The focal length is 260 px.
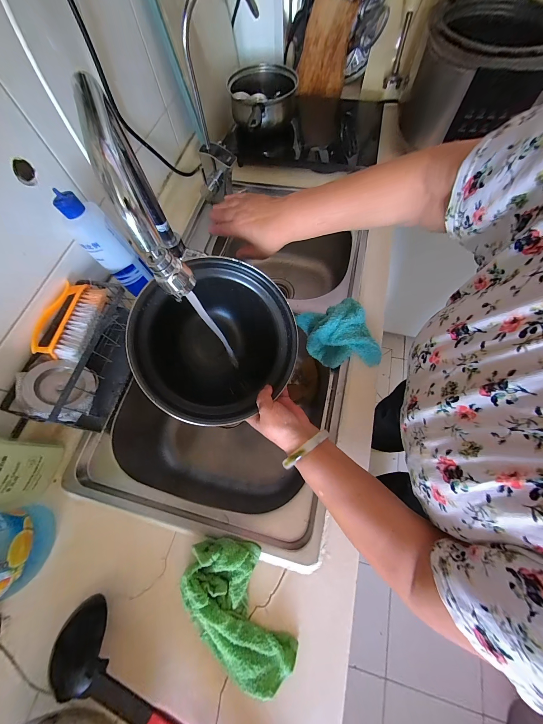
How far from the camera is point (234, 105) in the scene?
601mm

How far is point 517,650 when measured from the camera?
167 mm

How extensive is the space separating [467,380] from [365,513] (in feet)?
0.583

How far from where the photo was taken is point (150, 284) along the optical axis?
328 mm

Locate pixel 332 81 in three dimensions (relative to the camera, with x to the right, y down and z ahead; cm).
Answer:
(17.5, -80.8, 74.0)

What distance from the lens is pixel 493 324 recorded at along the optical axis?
221 millimetres

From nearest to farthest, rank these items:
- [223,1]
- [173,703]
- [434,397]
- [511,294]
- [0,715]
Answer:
[511,294] < [434,397] < [173,703] < [0,715] < [223,1]

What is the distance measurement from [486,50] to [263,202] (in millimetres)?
513

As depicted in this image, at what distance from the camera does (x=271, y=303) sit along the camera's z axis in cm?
40.4

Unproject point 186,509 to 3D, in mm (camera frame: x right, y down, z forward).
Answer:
(-133, 231, 403)

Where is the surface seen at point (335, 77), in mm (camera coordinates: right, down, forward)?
(183, -811, 731)

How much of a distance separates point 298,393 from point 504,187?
491 millimetres

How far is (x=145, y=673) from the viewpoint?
0.984 ft

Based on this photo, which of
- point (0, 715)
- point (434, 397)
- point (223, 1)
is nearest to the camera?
point (434, 397)

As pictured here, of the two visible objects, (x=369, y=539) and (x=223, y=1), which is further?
(x=223, y=1)

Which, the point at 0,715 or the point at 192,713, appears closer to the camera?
the point at 192,713

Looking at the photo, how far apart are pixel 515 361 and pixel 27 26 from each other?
2.711ft

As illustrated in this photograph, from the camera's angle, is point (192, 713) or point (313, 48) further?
point (313, 48)

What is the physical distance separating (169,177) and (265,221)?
40.6cm

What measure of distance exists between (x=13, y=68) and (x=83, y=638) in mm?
726

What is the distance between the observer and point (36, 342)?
395mm

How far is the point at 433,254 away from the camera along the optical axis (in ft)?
2.146

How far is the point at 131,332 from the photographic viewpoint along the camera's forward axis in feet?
1.083
